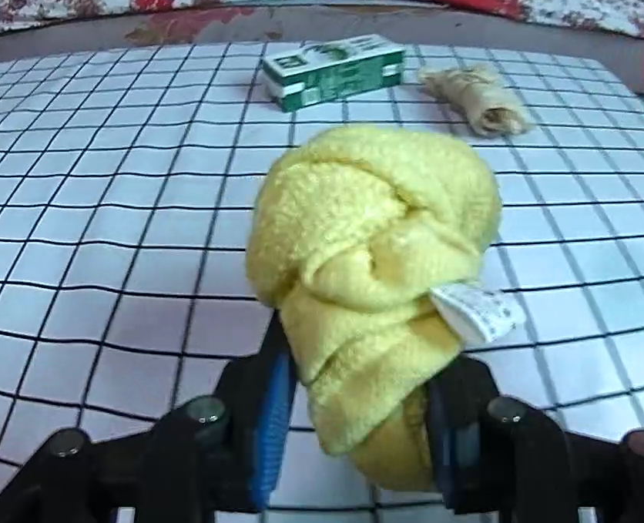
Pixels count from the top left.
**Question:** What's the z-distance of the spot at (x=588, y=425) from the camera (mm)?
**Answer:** 192

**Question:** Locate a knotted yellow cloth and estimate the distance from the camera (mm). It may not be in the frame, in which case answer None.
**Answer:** (x=368, y=232), 96 millimetres

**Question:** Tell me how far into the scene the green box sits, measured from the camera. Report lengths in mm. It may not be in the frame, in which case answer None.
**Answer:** 400

